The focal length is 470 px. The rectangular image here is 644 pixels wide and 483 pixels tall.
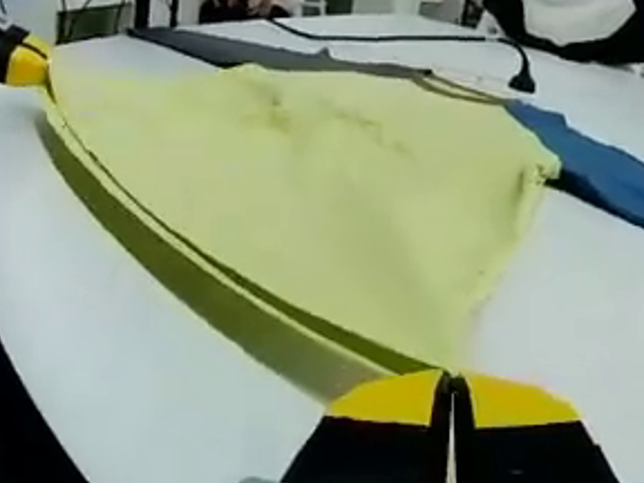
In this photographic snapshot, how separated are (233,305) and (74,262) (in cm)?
8.4

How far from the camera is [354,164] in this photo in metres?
0.298

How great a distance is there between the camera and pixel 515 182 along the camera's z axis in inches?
11.61

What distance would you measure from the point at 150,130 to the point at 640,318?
1.070ft

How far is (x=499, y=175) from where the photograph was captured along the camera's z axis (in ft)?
0.989

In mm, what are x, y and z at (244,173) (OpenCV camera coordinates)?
(-47, -39, 282)

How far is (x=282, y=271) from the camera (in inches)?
8.16

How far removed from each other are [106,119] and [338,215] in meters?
0.211

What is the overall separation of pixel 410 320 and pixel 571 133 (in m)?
0.333

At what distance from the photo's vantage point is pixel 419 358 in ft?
0.541

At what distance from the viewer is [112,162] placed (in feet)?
0.916

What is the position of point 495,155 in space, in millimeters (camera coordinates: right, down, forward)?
(129, -64, 330)

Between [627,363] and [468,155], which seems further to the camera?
[468,155]

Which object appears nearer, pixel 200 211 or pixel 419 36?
pixel 200 211

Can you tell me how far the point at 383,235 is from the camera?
0.233 meters

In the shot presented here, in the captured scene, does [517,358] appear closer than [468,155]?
Yes

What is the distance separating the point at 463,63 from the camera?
2.171ft

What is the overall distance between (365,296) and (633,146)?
1.250 ft

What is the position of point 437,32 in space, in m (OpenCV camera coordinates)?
(0.240, -0.457, 0.937)

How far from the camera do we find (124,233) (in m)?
0.224

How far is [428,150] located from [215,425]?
25.0 centimetres

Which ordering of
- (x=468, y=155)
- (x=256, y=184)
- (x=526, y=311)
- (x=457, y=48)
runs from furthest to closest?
(x=457, y=48)
(x=468, y=155)
(x=256, y=184)
(x=526, y=311)

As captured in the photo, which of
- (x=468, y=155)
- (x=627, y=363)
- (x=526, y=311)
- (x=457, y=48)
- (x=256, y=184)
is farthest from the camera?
(x=457, y=48)
